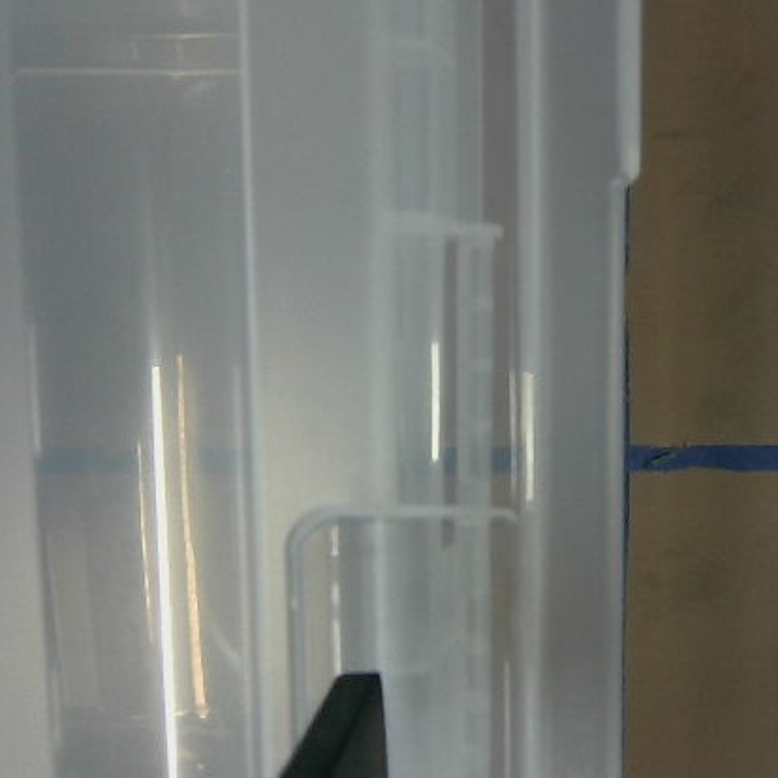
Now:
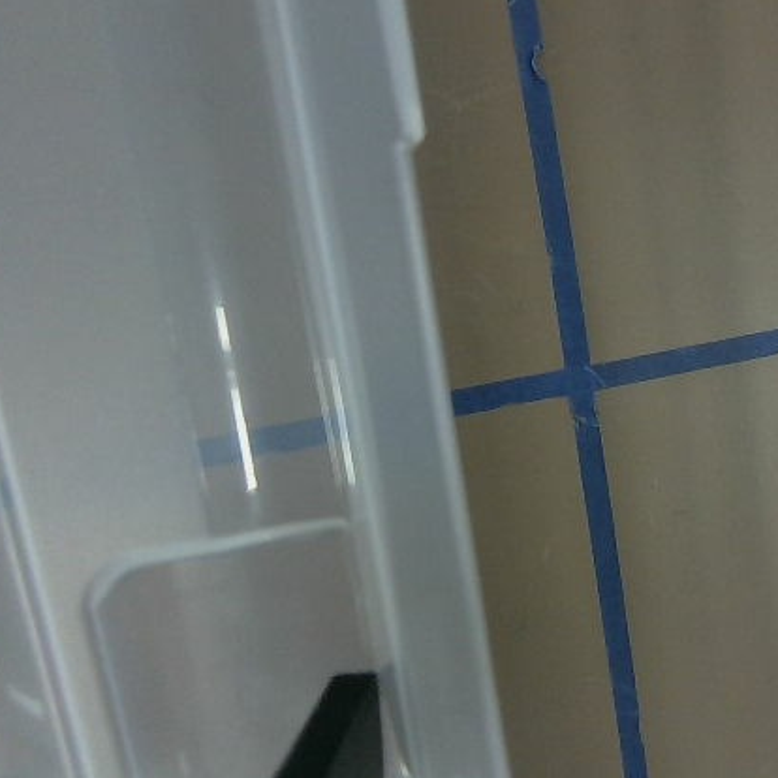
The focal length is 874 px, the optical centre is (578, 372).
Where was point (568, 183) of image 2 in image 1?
out of view
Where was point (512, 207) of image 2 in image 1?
out of view
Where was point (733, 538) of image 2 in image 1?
out of view
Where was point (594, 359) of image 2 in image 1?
out of view
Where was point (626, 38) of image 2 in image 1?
out of view
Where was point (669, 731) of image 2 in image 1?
out of view
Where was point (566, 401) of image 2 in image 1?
out of view
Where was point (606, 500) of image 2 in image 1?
out of view
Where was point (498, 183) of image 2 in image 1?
out of view
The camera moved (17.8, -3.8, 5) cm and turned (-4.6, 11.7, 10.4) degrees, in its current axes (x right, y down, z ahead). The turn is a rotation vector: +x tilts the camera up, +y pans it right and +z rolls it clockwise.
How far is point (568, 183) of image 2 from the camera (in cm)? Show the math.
Match in image 1: out of view, so can't triangulate
Depth by eye ≈ 31.5 cm
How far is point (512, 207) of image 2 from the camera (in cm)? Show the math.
Match in image 1: out of view, so can't triangulate
Depth by eye ≈ 31.1 cm
